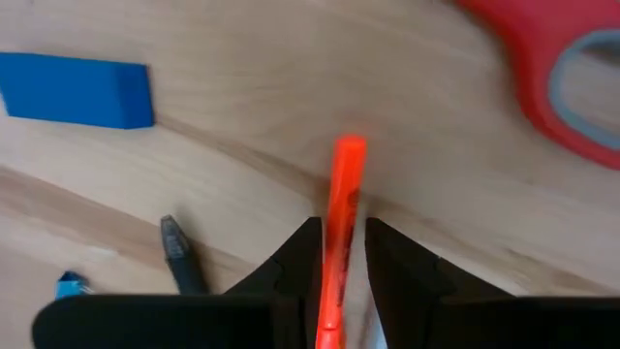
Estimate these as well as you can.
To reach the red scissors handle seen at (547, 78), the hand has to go right.
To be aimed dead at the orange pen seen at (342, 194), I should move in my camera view up.
